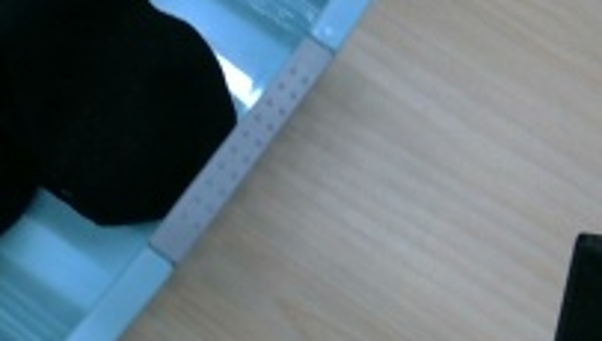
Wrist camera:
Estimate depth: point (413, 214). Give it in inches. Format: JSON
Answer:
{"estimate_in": 10.9}
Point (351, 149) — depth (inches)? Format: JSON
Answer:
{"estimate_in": 11.0}
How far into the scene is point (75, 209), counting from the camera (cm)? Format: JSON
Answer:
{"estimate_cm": 23.5}
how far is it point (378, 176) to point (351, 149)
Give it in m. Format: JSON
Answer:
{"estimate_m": 0.016}
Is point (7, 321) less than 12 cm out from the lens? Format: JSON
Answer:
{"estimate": false}
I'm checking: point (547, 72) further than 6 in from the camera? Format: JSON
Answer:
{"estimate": true}
